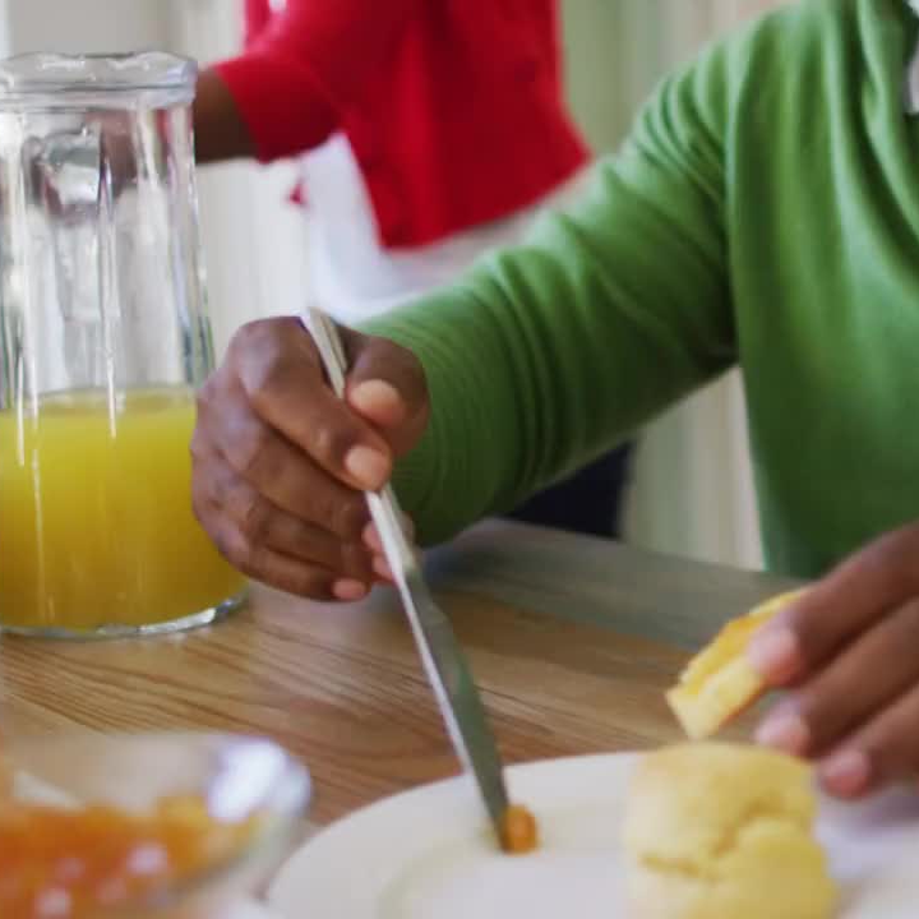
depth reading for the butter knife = 3 ft.
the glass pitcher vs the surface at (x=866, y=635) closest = The surface at (x=866, y=635).
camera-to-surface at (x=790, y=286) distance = 5 ft.
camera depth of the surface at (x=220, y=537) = 4 ft.
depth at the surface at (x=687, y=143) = 5 ft.
